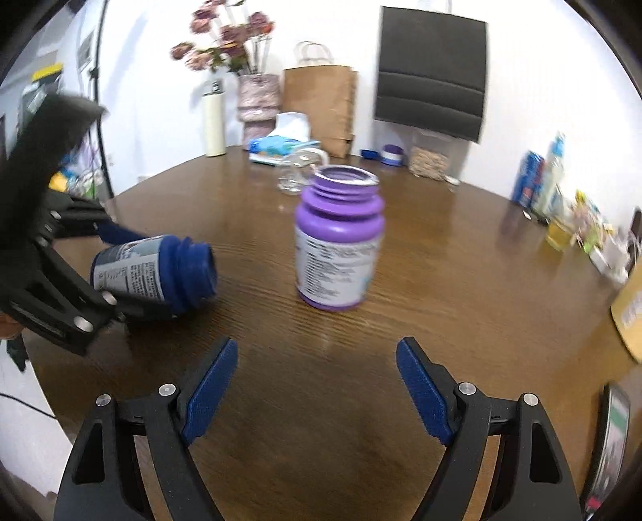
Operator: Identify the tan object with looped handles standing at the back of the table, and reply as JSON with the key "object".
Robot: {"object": "paper bag"}
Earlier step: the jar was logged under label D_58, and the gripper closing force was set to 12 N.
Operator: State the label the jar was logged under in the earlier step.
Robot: The jar was logged under label D_58.
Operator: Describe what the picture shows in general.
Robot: Black gripper fingers with blue pads face an open purple jar on a brown wooden table, while another gripper at the left holds a blue bottle and various household items sit around the table's edge.
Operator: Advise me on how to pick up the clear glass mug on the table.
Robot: Grip it gently but securely by the handle or around its body, since glass can slip or break.
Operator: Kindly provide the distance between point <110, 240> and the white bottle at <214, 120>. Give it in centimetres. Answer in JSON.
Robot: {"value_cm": 56.8}
